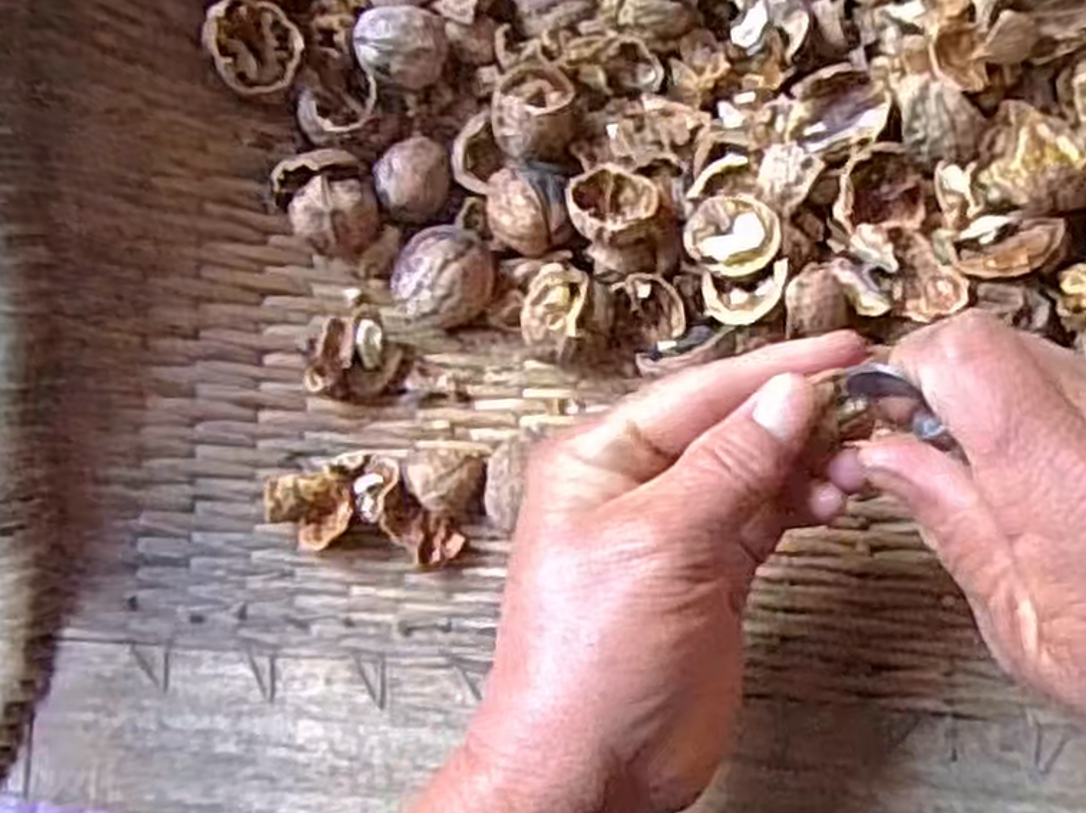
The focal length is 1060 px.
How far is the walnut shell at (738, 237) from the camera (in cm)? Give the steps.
Opposite edges: (683, 237), (782, 237)
Actual size: about 3.4 cm
Size in the image = 782 - 683 = 99 px
Depth = focal length * actual size / size in the image = 1060 * 3.4 / 99 = 36.4 cm
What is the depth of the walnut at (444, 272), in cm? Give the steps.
Opposite edges: (390, 279), (497, 279)
Actual size: about 3.7 cm
Size in the image = 497 - 390 = 107 px
Depth = focal length * actual size / size in the image = 1060 * 3.7 / 107 = 36.7 cm
